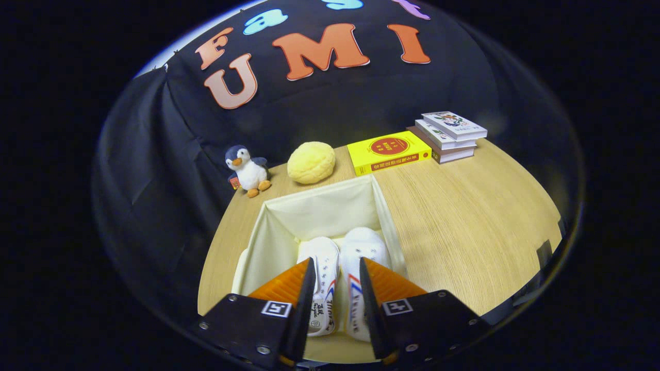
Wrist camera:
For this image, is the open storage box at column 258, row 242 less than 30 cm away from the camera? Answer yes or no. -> Yes
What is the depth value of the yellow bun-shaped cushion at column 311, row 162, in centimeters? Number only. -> 50.6
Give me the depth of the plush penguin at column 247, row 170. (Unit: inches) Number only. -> 22.8
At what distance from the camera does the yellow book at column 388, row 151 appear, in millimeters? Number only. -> 535
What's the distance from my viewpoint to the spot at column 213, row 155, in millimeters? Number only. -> 780
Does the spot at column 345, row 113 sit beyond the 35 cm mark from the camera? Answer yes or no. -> Yes
